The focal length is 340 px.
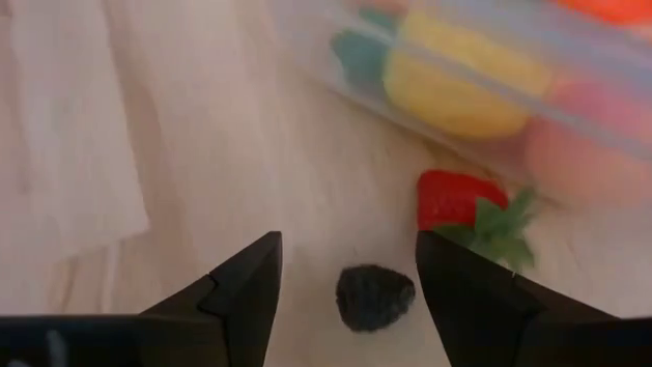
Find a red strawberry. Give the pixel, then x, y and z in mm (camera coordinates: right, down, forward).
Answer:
[457, 198], at (50, 6, 127)

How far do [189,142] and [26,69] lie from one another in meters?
0.097

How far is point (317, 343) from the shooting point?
4.99 inches

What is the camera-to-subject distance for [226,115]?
154 mm

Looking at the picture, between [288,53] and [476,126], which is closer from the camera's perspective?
[476,126]

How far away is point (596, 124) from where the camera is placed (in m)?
0.101

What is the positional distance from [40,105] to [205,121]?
8.3 cm

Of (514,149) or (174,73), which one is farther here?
(174,73)

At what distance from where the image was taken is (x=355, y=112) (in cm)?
15.2

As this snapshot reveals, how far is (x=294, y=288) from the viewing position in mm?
133

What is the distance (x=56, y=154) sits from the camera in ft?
0.500

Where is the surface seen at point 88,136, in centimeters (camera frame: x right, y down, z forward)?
(-11.0, -2.2, 15.4)

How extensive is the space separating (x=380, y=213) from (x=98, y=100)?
0.143m

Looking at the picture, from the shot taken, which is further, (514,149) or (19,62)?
(19,62)

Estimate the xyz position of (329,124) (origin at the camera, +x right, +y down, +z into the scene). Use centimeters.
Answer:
(0.1, -2.6, 15.1)

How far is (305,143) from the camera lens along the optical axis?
5.85 inches

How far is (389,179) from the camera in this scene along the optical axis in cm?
14.3
